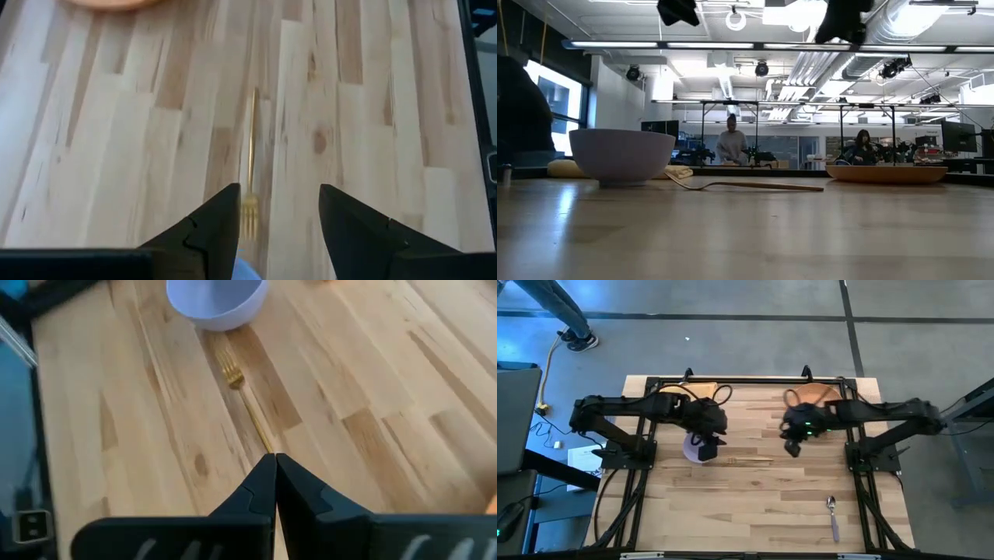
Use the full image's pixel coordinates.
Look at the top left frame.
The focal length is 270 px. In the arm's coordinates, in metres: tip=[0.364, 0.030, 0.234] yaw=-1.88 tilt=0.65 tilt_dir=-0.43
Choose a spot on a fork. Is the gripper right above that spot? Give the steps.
Fork: at (252, 157)
Spot straight below the gripper: (252, 222)
Gap right in the image ≈ -0.002 m
Gap up in the image ≈ 0.086 m
Image right, in the arm's axes = (cos(yaw), sin(yaw)) = (cos(-1.88), sin(-1.88)) = (-0.304, -0.953)
Image up, in the arm's axes = (-sin(yaw), cos(yaw)) = (0.953, -0.304)
Move = gap right · image right + gap up · image up = -0.002 · (-0.304, -0.953) + 0.086 · (0.953, -0.304) = (0.083, -0.024) m
Goal = tip + move = (0.364, 0.030) + (0.083, -0.024) = (0.447, 0.006) m
Length of the move = √(0.083² + (-0.024)²) = 0.086 m
Lined up (within 0.02 m)? 0.086 ≥ 0.02, so no
